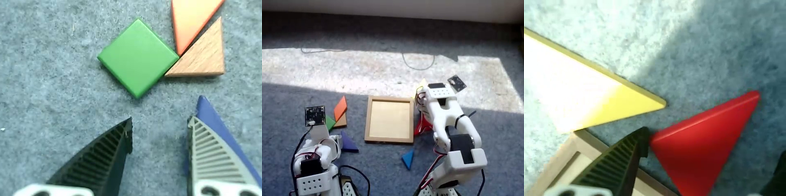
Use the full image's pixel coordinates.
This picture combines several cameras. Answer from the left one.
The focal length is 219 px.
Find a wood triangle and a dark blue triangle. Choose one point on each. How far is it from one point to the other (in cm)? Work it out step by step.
Wood triangle: at (203, 56), depth ~ 12.7 cm
Dark blue triangle: at (206, 108), depth ~ 12.5 cm
Difference in the image plane ~ 3.0 cm
Depth difference = 12.7 - 12.5 = 0.2 cm
Straight-line distance = sqrt(difference in the image plane**2 + depth difference**2) = sqrt(3.0**2 + 0.2**2) = 3.0 cm
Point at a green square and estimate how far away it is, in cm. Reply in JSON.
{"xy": [138, 57], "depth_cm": 12.8}
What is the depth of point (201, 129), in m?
0.108
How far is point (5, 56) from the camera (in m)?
0.141
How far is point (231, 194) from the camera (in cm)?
7.0
